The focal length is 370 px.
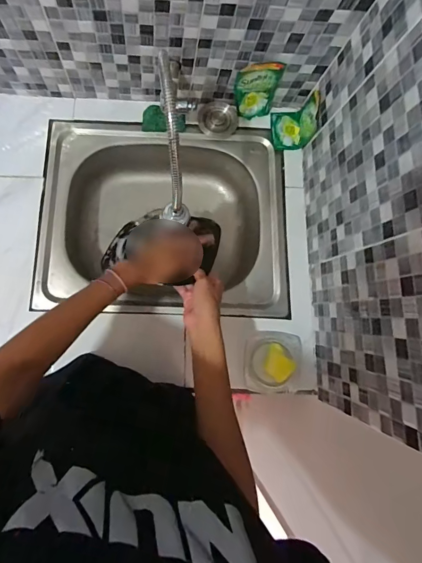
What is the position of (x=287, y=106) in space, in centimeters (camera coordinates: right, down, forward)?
(16.5, -38.5, 77.4)

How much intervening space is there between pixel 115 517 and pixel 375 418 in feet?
1.349

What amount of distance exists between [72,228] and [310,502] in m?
0.725

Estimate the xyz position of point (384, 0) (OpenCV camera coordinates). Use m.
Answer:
(0.241, -0.393, 0.486)

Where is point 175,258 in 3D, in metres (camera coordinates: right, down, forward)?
(-0.063, -0.044, 0.624)

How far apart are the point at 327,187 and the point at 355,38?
0.243 metres

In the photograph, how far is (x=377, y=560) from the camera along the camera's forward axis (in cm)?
64.0

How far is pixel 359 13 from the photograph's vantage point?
0.529 meters

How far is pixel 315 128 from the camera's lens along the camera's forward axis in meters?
0.713

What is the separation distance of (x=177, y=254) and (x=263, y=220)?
0.233 m

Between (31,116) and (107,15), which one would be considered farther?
(31,116)

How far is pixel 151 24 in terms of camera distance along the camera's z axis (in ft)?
1.726

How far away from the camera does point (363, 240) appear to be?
0.573m

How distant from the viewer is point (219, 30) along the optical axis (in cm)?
55.0

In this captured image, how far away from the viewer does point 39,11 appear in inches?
19.06

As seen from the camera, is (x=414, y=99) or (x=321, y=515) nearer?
(x=414, y=99)

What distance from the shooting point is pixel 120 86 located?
0.679m

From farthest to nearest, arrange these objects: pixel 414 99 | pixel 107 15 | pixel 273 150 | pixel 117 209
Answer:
pixel 117 209
pixel 273 150
pixel 107 15
pixel 414 99

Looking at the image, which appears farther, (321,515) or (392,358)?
(321,515)

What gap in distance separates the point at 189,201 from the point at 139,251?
0.325m

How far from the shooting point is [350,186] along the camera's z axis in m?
0.601

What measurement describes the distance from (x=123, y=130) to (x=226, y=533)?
69.9 cm

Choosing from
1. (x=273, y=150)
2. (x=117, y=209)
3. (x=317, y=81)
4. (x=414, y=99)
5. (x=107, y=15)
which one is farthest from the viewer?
(x=117, y=209)
